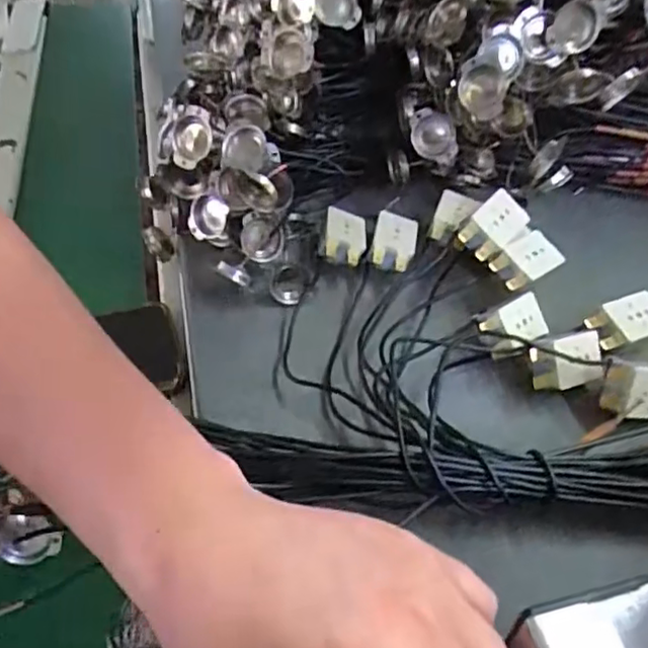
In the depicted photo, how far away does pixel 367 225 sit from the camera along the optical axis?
44.7 centimetres

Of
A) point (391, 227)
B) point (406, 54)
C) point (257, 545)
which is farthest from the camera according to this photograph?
point (406, 54)

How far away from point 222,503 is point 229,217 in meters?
0.24

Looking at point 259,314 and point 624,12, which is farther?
point 624,12

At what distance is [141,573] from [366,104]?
0.40m

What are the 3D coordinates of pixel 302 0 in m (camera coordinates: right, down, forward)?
(-0.015, -0.228, 0.460)

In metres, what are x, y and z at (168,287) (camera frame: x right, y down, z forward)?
(-0.111, -0.026, 0.467)

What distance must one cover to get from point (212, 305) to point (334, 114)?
178 mm

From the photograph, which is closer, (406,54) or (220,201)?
(220,201)

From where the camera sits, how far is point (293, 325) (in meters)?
0.41

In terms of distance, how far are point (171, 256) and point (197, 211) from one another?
5.3 centimetres

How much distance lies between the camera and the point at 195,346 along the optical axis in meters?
0.40

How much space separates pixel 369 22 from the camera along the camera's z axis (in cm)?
49.5

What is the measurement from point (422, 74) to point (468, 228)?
0.16 metres

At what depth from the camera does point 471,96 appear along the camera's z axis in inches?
16.06

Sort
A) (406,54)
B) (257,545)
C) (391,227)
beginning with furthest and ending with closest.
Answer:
(406,54), (391,227), (257,545)

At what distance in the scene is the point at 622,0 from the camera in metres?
0.45

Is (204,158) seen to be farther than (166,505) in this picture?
Yes

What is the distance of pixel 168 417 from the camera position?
0.765ft

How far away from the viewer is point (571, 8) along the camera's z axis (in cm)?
40.0

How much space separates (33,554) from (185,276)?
8.07 inches

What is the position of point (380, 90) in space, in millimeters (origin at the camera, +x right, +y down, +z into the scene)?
(43, -179, 498)

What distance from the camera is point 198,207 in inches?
16.45
